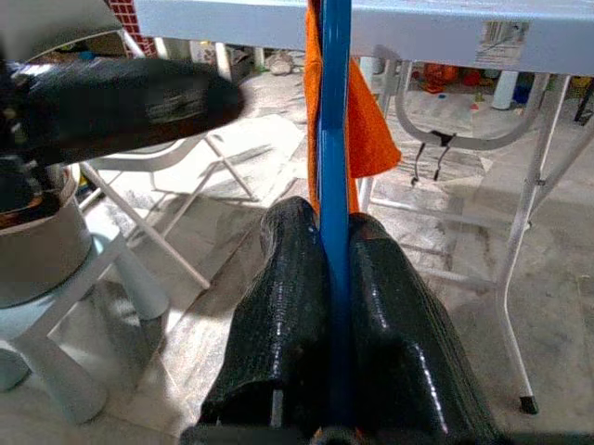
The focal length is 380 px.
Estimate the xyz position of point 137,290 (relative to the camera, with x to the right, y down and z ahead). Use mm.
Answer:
(-383, 176, 902)

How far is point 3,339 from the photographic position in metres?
0.67

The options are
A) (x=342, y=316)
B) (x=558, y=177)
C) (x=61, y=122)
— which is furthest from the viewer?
(x=558, y=177)

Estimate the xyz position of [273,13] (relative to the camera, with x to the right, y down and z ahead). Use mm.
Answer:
(-24, -209, 383)

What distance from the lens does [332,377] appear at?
6.6 centimetres

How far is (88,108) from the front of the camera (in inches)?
4.71

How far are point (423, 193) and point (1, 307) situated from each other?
1.19 metres

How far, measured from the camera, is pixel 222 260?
43.78 inches

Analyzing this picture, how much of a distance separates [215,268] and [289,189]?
420 millimetres

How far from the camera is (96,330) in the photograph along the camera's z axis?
957 mm

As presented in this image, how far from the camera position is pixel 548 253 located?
42.12 inches

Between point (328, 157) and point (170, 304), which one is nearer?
point (328, 157)

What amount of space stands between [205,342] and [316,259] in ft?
3.02

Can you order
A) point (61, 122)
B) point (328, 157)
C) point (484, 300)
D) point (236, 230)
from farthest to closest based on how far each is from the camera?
1. point (236, 230)
2. point (484, 300)
3. point (61, 122)
4. point (328, 157)

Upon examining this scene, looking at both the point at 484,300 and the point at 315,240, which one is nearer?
the point at 315,240

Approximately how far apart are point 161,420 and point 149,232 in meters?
0.43

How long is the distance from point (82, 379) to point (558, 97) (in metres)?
1.10

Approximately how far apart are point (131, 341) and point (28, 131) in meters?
0.93

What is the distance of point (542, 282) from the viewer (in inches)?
39.18

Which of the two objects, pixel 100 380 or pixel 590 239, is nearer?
pixel 100 380

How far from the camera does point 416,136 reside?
2.742ft

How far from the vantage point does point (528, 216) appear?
0.79 meters

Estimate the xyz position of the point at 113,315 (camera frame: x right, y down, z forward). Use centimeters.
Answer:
(-48.4, 25.9, 98.7)
